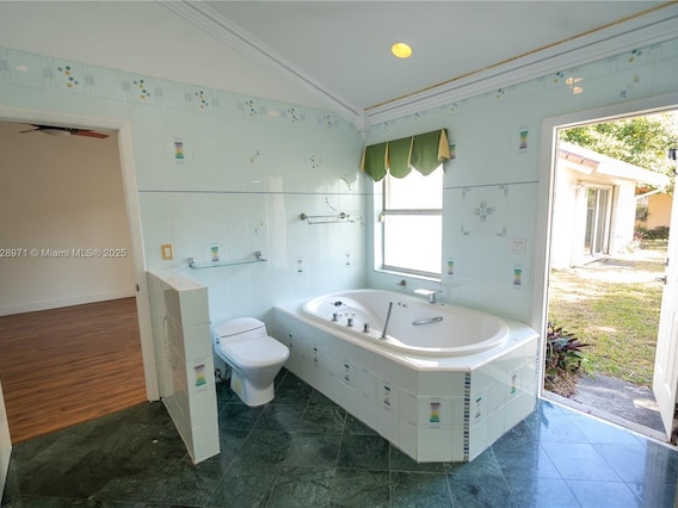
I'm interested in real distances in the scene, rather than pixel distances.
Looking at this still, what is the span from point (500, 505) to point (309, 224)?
8.00 ft

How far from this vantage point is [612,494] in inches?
63.2

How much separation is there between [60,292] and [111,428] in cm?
375

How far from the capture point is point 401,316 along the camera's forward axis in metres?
3.11

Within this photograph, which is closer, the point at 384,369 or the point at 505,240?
the point at 384,369

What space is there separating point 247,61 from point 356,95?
954 millimetres

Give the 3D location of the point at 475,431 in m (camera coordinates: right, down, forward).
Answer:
(0.77, 0.99, 1.89)

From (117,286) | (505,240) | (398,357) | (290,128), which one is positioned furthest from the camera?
(117,286)

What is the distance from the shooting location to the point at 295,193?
10.2 ft

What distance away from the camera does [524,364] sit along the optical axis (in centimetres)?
216

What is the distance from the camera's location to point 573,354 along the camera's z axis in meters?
2.82

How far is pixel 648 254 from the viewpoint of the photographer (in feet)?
22.3

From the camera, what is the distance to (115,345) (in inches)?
146

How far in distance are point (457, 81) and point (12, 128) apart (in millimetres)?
5441

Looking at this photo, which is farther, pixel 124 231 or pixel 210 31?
pixel 124 231

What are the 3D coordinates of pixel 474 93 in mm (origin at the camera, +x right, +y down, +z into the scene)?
(1009, -1190, 2497)

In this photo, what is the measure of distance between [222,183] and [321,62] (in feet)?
4.00

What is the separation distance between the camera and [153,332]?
99.4 inches

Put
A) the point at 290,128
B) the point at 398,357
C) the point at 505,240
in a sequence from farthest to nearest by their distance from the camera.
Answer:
the point at 290,128 > the point at 505,240 > the point at 398,357

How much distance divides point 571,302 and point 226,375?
14.5ft

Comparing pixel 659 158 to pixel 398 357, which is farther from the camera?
pixel 659 158

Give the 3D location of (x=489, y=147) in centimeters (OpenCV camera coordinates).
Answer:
(112, -79, 247)

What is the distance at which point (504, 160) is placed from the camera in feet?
7.89
